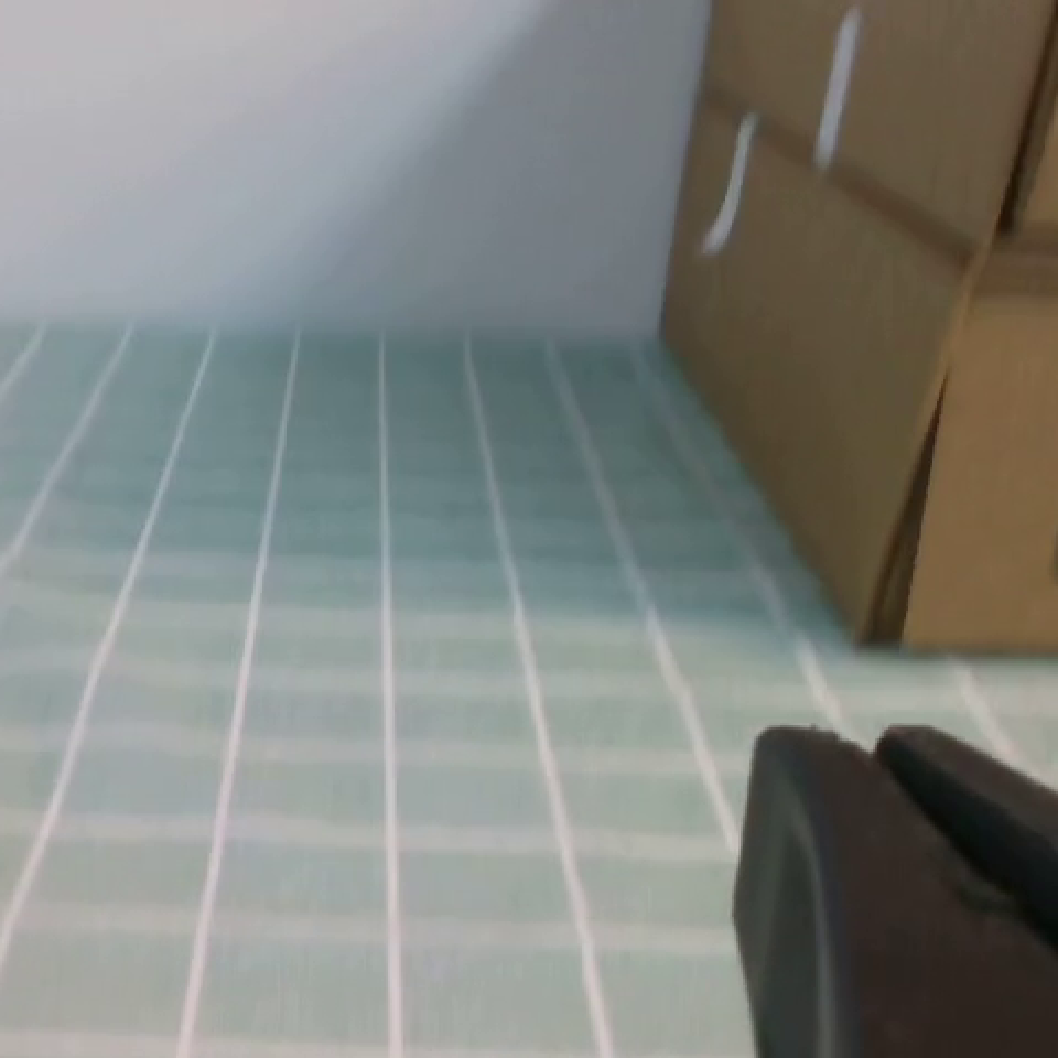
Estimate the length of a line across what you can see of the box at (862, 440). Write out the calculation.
Real size ≈ 18.2 cm
Edges: (862, 148), (862, 640)
Apparent size = 640 - 148 = 492 px
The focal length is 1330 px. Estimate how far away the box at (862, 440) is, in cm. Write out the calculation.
Distance = focal length · real size / apparent size = 1330 · 18.2 / 492 = 49.2 cm
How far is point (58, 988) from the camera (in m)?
0.31
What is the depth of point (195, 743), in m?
0.39
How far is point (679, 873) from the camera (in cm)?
35.0
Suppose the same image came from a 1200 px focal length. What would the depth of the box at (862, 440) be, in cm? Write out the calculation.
Distance = focal length · real size / apparent size = 1200 · 18.2 / 492 = 44.4 cm
